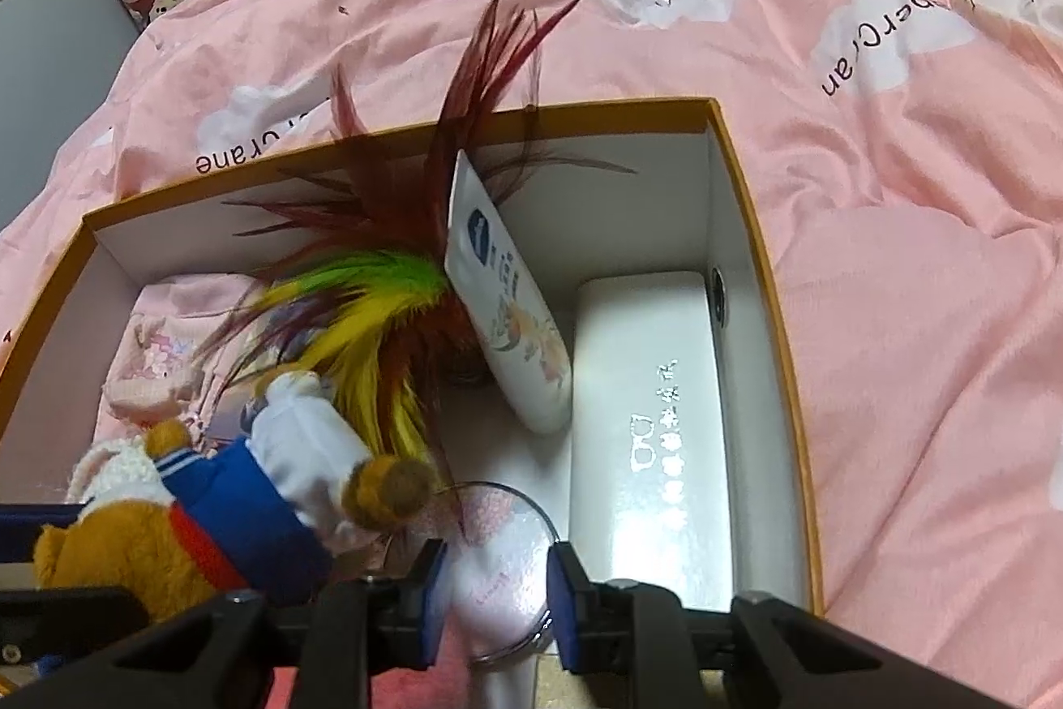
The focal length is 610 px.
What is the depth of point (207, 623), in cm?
8.1
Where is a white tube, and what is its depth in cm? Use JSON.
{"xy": [511, 320], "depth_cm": 19.9}
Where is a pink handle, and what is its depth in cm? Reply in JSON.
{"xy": [503, 556], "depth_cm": 21.3}
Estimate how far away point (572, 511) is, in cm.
21.9
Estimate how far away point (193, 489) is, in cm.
14.8
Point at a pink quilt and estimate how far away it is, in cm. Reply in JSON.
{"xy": [957, 230], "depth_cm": 20.5}
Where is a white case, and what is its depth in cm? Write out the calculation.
Location: (657, 433)
Opposite edges: (571, 446), (724, 439)
Apparent span = √((724 - 571)² + (446 - 439)²) = 153 px
True span ≈ 5.6 cm
Depth = focal length · true span / apparent span = 610 · 5.6 / 153 = 22.3 cm
